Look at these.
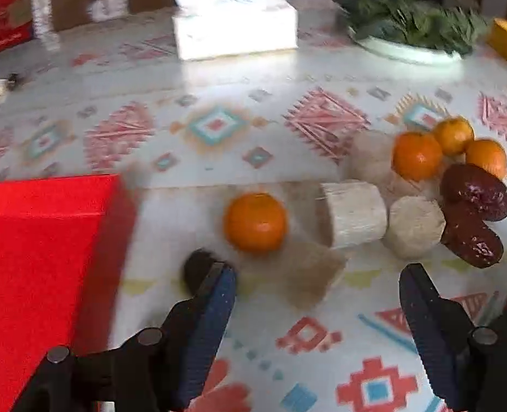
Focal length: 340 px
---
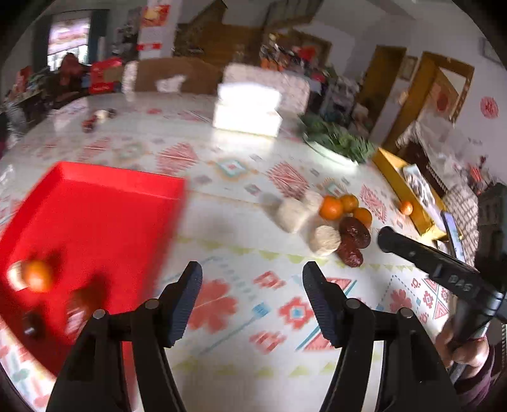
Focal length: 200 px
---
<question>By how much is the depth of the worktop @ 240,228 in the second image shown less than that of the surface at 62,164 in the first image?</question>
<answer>1.5 in</answer>
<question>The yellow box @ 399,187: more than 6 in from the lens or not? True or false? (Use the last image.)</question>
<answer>true</answer>
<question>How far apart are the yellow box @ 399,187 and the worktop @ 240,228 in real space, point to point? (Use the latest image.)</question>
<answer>16.4 in</answer>
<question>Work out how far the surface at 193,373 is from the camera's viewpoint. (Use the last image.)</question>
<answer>4.2 in</answer>
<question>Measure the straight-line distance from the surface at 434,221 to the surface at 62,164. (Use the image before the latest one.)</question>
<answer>11.2 in</answer>
